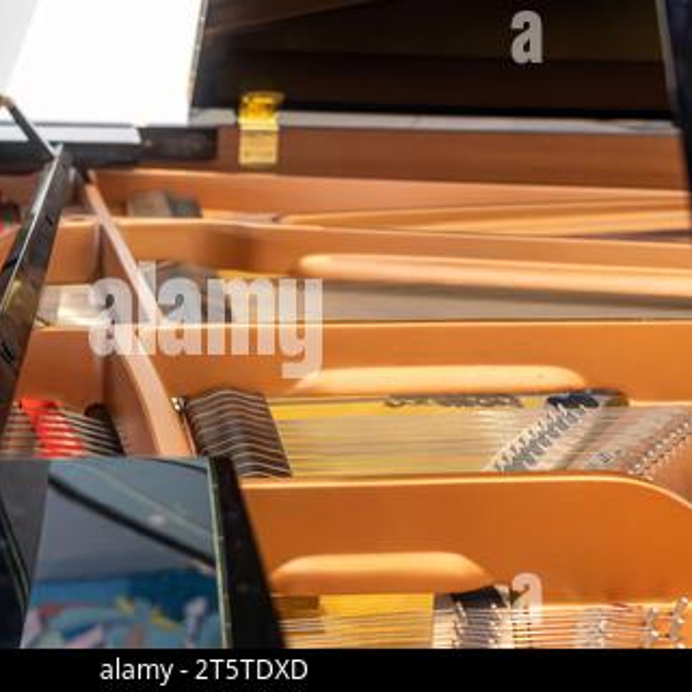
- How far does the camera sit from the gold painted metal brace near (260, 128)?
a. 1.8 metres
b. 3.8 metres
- a
